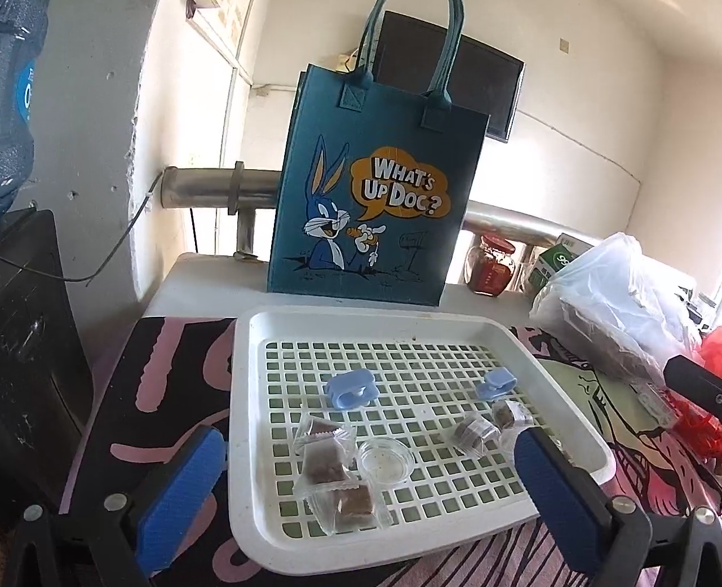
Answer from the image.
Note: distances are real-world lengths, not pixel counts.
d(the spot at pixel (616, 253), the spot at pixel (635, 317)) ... 11.0 centimetres.
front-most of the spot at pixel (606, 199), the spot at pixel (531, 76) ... The spot at pixel (531, 76).
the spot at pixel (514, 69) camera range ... 135.0 centimetres.
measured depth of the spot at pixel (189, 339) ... 32.1 centimetres.
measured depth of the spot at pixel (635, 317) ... 41.6 centimetres.
